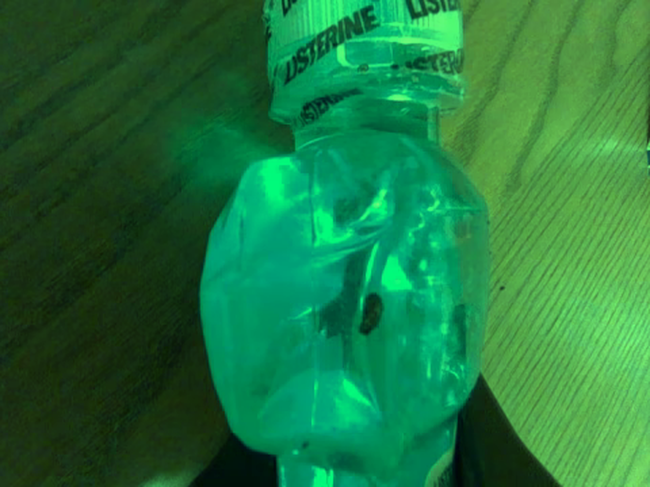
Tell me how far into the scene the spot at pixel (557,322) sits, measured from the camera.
The camera depth at the spot at pixel (557,322) is 15.3 cm.

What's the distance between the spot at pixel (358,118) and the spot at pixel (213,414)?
Between the spot at pixel (358,118) and the spot at pixel (213,414), the distance is 6.9 cm.

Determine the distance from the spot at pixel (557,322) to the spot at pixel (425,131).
The spot at pixel (425,131) lies at a distance from the spot at pixel (557,322) of about 11.8 cm.

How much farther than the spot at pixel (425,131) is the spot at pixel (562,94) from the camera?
Taking the spot at pixel (425,131) as the reference, the spot at pixel (562,94) is farther away by 7.7 cm.

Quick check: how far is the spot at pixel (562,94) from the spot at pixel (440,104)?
The segment joining the spot at pixel (562,94) and the spot at pixel (440,104) has a length of 10.3 cm.

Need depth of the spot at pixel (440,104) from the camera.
The camera is separated from the spot at pixel (440,104) by 6.9 cm.

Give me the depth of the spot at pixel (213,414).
Along the camera's viewing axis, the spot at pixel (213,414) is 9.5 cm out.

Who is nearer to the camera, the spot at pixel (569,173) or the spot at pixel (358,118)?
Comparing the spot at pixel (569,173) with the spot at pixel (358,118), the nearer to the camera is the spot at pixel (358,118).

